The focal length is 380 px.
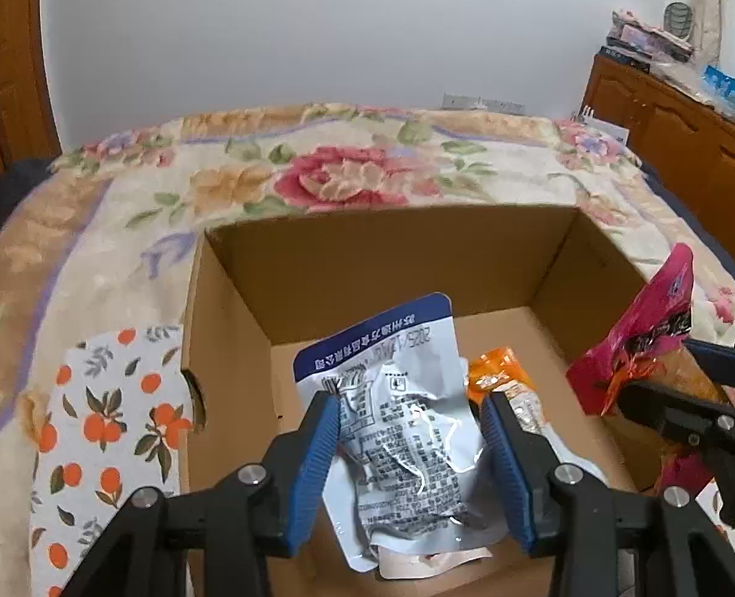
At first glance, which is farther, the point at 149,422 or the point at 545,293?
the point at 545,293

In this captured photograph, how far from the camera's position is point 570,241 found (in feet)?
1.002

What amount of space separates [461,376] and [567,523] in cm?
5.8

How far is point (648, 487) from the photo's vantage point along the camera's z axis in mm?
219

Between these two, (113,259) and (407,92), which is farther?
(407,92)

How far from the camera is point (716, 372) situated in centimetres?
11.7

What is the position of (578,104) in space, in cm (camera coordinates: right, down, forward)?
(107.8, -104.1, 156.7)

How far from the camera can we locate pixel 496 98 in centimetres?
154.1

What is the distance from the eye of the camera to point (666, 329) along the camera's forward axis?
0.118m

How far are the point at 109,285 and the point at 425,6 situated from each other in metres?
1.521

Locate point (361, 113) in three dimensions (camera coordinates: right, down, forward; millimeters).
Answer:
(-22, -399, 747)

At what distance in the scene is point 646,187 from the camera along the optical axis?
0.716m

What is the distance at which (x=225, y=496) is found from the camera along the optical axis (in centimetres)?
7.1

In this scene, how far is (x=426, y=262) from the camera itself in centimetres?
29.7

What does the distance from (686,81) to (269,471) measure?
178.5 cm

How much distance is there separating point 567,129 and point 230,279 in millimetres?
948

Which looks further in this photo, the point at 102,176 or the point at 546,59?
the point at 546,59
